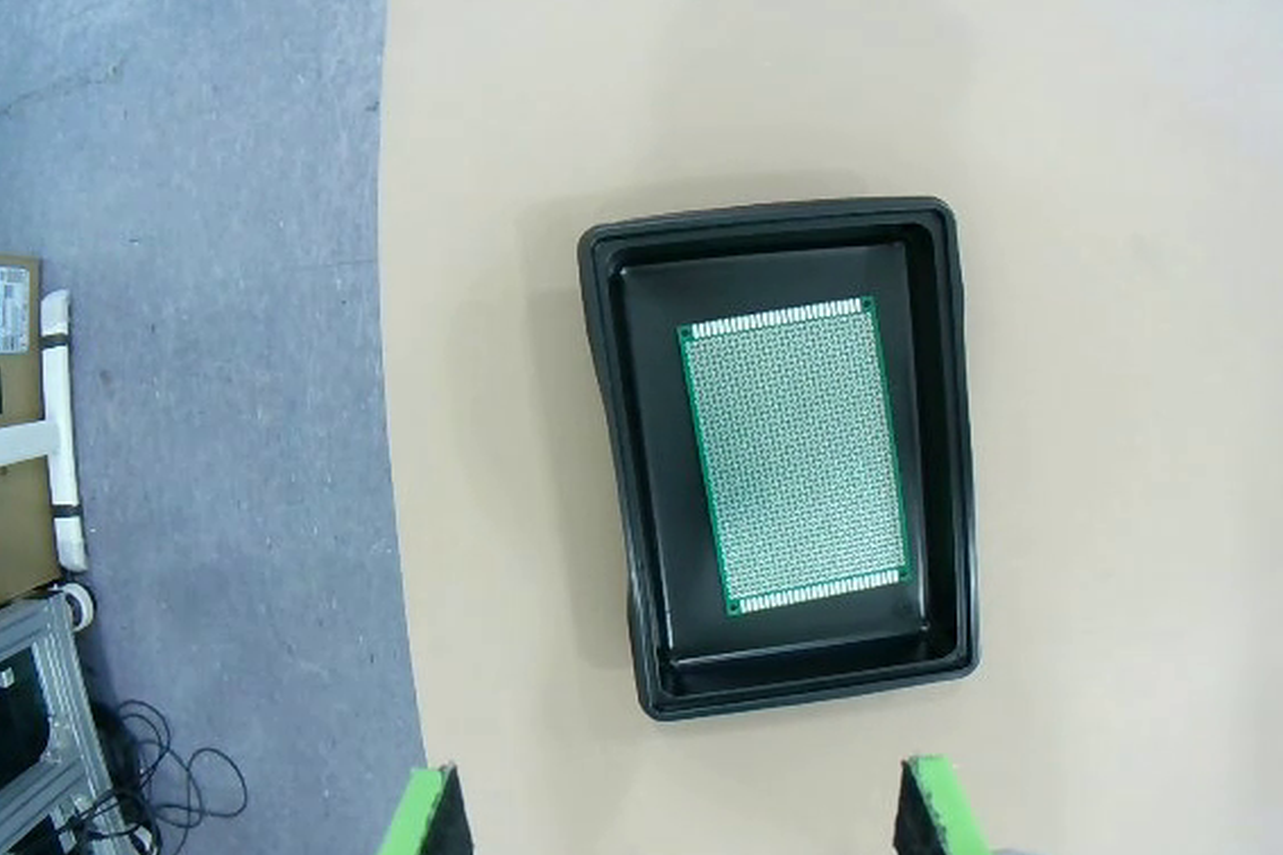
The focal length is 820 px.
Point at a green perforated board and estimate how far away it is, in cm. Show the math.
Pixel: (784, 383)
Endpoints: (774, 311), (824, 596)
Size in pixels = √((824 − 774)² + (596 − 311)²) = 289 px
Physical size ≈ 11.9 cm
Distance from the camera = focal length × physical size / size in pixels = 820 × 11.9 / 289 = 33.8 cm
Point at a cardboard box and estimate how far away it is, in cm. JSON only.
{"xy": [5, 505], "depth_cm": 102.6}
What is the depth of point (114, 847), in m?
1.162
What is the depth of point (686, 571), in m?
0.334
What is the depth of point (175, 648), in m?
1.238
